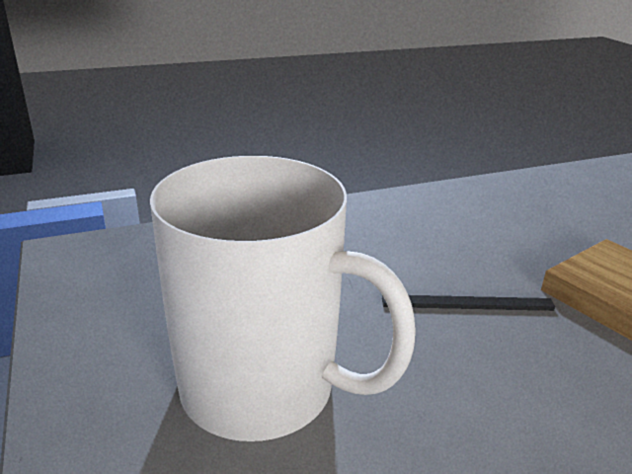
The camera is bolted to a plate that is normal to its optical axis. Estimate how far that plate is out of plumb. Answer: about 30°
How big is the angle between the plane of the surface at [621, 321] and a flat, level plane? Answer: about 90°
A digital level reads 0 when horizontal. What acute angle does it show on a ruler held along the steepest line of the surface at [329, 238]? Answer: about 90°
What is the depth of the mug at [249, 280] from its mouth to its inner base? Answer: about 11.5 centimetres
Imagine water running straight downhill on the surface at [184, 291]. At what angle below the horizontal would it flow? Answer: about 90°
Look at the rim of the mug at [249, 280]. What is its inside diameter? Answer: about 8.8 centimetres
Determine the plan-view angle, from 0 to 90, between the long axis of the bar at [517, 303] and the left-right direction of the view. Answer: about 0°
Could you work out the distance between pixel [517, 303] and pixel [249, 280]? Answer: about 22.5 centimetres
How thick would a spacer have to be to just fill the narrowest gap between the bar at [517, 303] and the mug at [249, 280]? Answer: about 6.4 centimetres
